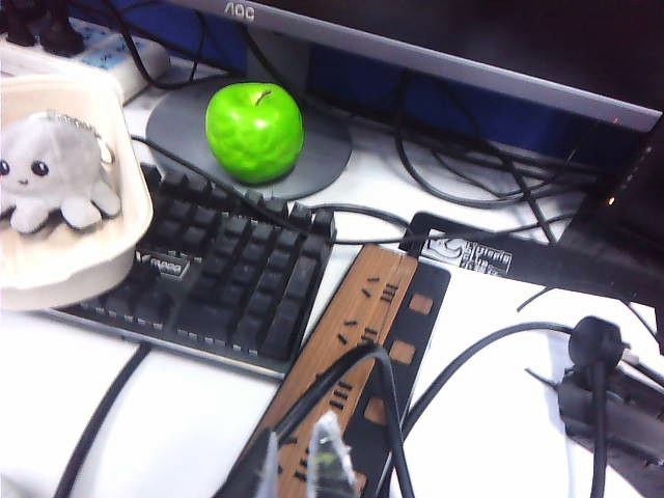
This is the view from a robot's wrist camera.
Are the gripper fingertips closer than 500 mm to the fluffy octopus at (54,170)?
Yep.
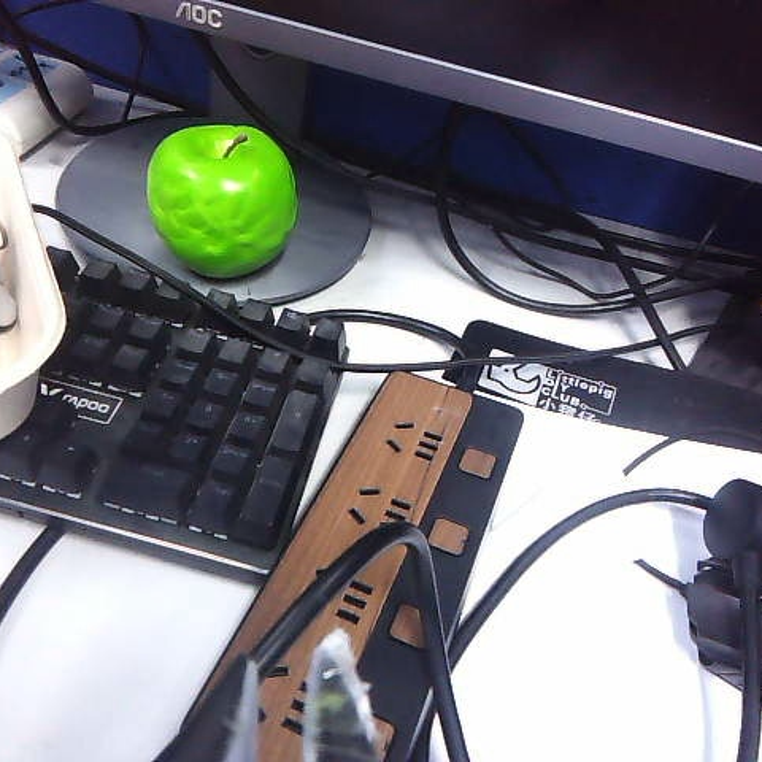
Are the gripper fingertips closer than 500 mm to the wood-faced power strip at (369,472)?
Yep.
